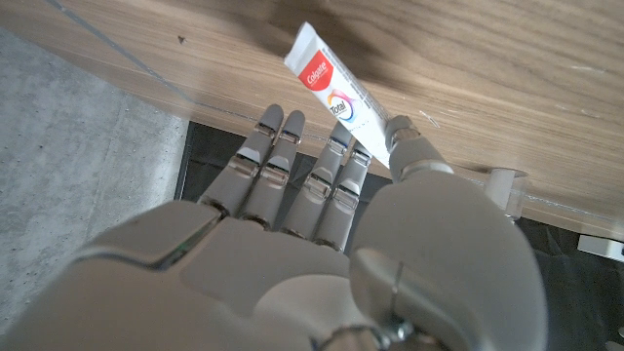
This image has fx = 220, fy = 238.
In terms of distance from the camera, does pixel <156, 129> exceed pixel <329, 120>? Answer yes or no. yes
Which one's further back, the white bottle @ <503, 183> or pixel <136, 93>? pixel <136, 93>
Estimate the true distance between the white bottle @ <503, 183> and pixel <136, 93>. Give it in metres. 0.701
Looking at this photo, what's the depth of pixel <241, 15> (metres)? 0.144
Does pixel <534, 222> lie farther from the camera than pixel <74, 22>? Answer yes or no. yes
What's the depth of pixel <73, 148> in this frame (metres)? 0.439
